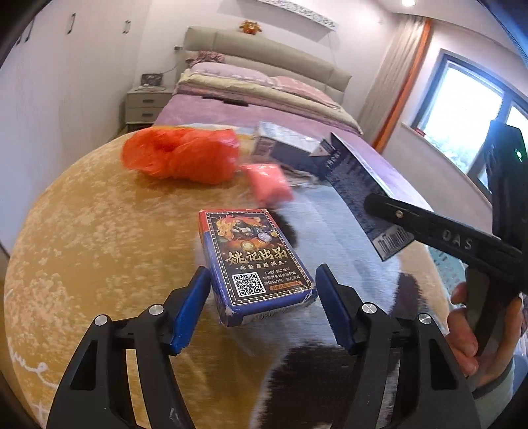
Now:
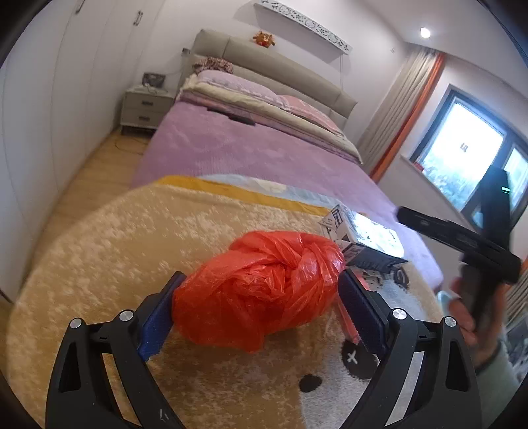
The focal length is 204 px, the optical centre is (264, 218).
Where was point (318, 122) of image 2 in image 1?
[312, 97]
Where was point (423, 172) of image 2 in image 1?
[425, 137]
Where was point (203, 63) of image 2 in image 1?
[195, 57]
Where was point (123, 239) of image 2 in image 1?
[116, 150]
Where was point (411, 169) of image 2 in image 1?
[412, 135]
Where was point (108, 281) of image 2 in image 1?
[104, 166]
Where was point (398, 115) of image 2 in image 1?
[393, 83]
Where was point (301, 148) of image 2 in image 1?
[295, 121]
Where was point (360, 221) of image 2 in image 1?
[281, 129]
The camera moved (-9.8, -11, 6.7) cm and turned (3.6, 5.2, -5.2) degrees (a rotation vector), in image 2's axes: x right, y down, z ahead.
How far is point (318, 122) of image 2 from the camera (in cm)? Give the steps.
In image 1: (312, 97)
Lens distortion: too large to triangulate
Depth ≈ 156.2 cm
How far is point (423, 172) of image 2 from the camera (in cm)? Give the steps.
In image 1: (425, 137)
Lens distortion: too large to triangulate
Depth ≈ 175.1 cm
